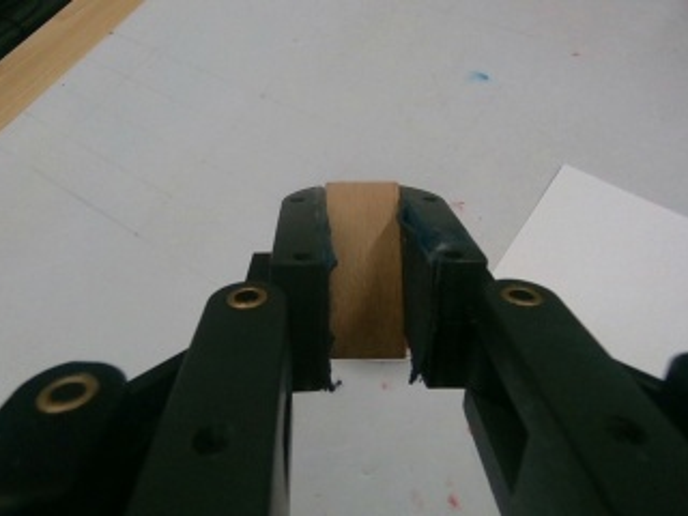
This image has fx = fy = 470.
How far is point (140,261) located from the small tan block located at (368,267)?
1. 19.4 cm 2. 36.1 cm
1.
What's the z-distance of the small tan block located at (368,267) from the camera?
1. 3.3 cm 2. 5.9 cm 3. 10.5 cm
3.
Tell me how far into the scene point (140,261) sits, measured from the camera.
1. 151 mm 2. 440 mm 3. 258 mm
3.
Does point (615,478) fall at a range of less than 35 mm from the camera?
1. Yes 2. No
2.
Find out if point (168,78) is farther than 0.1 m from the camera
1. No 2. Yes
2.
